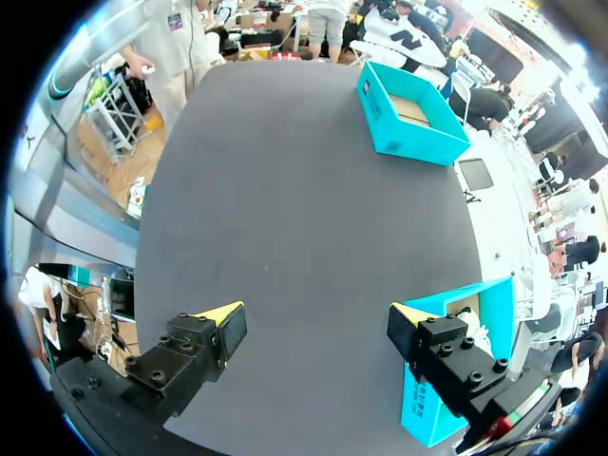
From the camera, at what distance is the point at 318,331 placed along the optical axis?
0.37 meters

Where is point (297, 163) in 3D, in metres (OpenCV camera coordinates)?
(-0.050, -0.174, 0.476)

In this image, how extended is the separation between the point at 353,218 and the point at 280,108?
417mm

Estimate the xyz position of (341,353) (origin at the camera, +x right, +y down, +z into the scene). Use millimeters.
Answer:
(49, 251, 362)

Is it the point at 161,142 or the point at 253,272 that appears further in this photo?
the point at 161,142

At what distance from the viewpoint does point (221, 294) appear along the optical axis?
0.36 metres

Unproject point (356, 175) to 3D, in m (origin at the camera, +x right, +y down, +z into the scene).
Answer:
(0.100, -0.150, 0.492)

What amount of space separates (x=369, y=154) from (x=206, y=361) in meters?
0.57

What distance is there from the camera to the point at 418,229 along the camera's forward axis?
1.559 ft

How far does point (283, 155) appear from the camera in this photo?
478mm

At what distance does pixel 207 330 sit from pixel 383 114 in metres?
0.58

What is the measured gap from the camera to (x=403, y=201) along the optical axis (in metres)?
0.49

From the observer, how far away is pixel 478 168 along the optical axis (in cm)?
118.5

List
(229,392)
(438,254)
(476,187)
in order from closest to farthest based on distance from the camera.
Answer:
(229,392)
(438,254)
(476,187)

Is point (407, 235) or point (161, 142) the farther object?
point (161, 142)

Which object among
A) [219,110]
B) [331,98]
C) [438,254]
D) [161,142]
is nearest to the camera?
[438,254]

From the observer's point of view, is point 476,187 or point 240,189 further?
point 476,187

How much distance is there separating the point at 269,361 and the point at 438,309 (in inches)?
13.33

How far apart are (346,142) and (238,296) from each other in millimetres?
482

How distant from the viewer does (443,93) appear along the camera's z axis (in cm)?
193.8

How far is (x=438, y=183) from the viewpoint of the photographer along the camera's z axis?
0.54 meters

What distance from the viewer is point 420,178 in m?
0.53

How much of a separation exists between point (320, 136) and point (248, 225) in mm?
317
